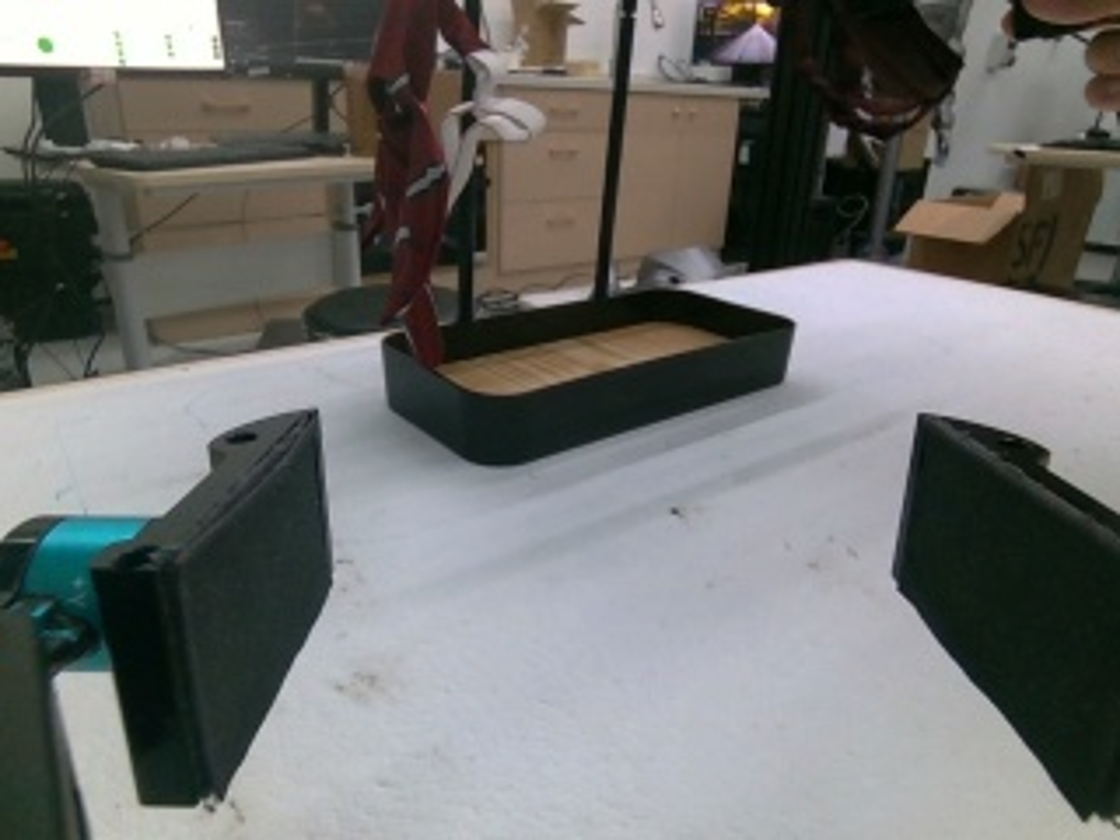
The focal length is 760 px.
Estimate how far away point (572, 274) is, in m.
3.430
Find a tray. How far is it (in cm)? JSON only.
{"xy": [484, 407], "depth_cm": 28.8}
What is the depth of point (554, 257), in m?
3.349
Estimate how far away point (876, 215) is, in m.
3.437
